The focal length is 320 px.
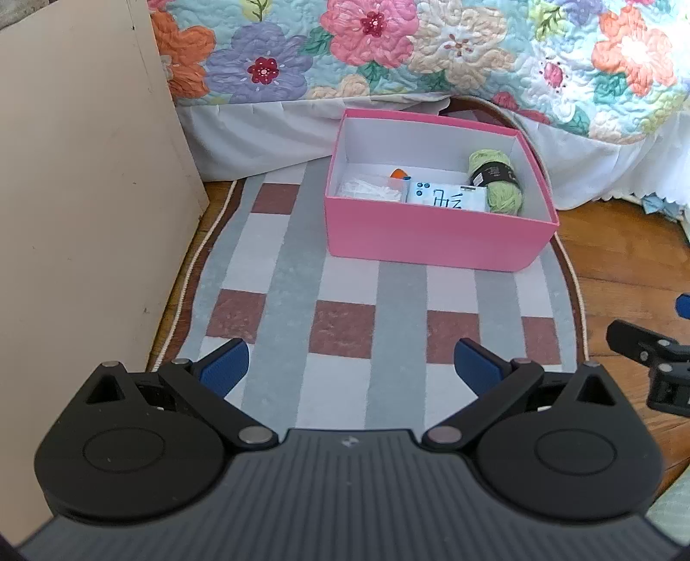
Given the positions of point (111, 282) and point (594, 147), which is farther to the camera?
point (594, 147)

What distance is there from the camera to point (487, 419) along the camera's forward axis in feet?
0.21

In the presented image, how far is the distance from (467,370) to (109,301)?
1.086ft

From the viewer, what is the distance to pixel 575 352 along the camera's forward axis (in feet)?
1.12

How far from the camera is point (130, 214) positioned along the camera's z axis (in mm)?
295

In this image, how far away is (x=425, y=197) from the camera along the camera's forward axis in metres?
0.42

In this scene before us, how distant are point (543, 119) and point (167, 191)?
1.841ft

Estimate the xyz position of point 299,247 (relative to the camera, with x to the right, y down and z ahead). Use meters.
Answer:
(-0.065, -0.024, 0.436)

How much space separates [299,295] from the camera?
393 millimetres

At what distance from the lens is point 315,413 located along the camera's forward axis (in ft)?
1.02

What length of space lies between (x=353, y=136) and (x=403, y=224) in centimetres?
21.3

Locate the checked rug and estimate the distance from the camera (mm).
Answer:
[341,276], 409 mm

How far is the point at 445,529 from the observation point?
36 mm

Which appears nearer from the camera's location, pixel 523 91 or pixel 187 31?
pixel 187 31

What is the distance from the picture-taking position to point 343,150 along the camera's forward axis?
47.9cm

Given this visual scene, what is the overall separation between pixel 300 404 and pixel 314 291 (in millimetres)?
140

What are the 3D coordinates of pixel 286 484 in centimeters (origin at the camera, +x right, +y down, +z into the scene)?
(-1.1, 3.9, 4.6)
